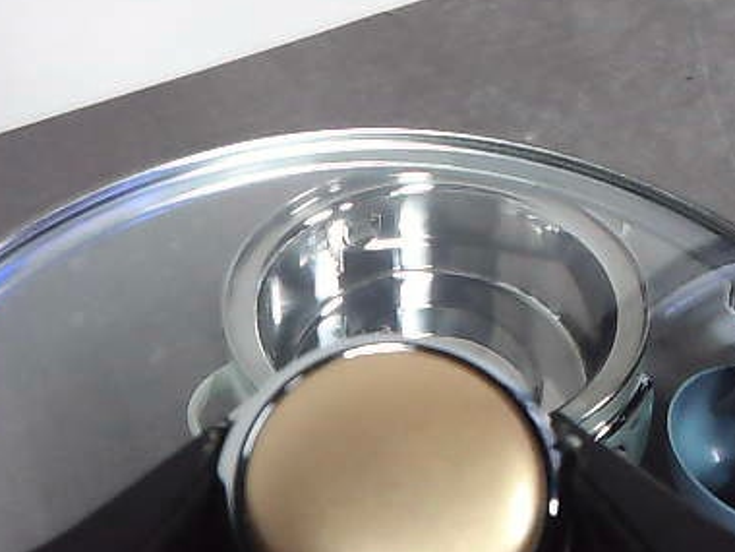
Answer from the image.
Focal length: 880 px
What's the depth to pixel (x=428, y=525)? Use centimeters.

Approx. 9.9 centimeters.

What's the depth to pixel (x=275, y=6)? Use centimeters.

Approx. 91.9 centimeters.

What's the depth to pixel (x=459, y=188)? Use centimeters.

Approx. 21.4 centimeters.

